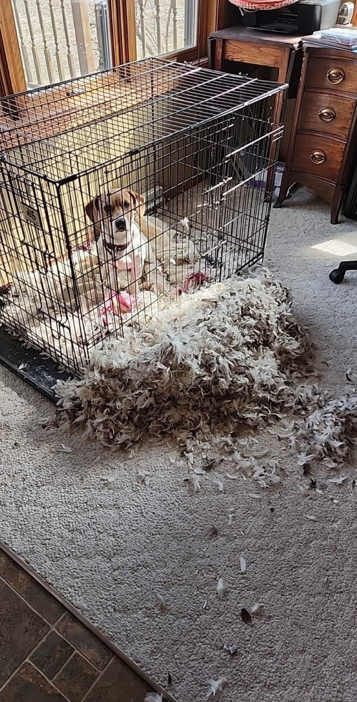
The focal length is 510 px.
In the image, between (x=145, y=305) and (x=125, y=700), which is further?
(x=145, y=305)

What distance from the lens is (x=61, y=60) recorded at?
2149 millimetres

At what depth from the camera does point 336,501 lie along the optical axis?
1.43m

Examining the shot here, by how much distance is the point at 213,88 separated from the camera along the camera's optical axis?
7.41 ft

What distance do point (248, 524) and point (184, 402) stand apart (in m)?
0.43

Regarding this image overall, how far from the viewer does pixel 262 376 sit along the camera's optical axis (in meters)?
1.70

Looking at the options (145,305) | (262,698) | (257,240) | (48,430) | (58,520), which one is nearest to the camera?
(262,698)

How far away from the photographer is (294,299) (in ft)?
7.18

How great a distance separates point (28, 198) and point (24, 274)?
627 mm

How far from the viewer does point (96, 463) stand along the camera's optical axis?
1.53 meters

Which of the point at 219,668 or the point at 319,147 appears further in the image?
the point at 319,147

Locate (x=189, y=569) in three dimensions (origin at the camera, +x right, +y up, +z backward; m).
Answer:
(0.03, -0.54, -1.27)

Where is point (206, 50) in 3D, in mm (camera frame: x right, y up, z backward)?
(158, 1689, -2882)

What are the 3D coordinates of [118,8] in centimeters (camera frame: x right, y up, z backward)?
(-26, 146, -220)

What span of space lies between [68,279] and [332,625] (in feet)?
4.90

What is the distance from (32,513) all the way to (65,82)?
63.6 inches

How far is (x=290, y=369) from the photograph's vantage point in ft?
5.94

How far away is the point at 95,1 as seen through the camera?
2157 mm

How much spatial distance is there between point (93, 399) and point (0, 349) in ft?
1.67

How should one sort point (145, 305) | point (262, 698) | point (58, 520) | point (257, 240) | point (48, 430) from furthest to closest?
point (257, 240)
point (145, 305)
point (48, 430)
point (58, 520)
point (262, 698)

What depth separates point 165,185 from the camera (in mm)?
2794

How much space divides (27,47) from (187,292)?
1133mm
